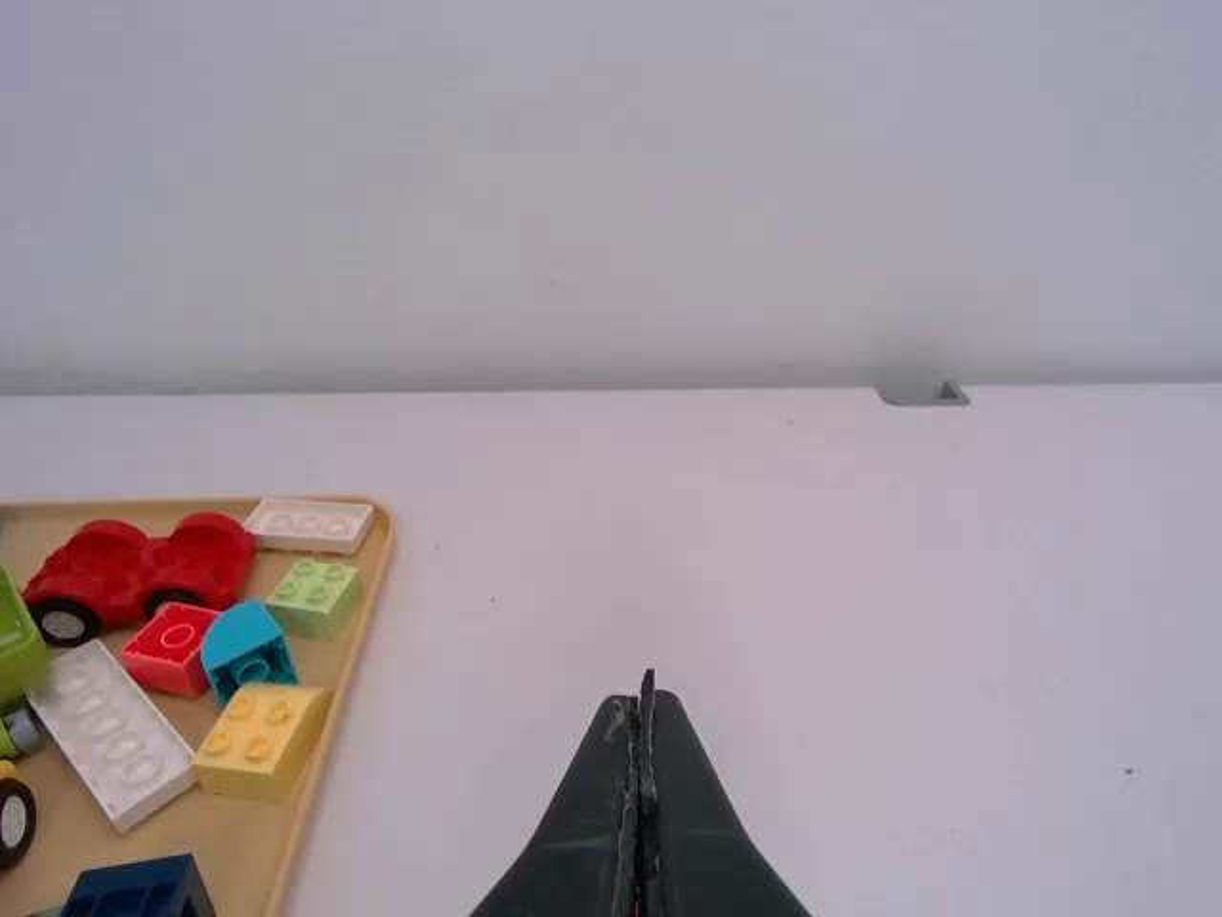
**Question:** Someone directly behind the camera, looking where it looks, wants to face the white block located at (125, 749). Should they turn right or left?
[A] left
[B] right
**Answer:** A

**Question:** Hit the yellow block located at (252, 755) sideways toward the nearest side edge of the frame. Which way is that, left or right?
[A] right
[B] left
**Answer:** B

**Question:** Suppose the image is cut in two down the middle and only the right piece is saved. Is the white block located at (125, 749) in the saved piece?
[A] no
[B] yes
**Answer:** A

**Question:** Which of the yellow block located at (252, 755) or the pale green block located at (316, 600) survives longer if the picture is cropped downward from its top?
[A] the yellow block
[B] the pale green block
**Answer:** A

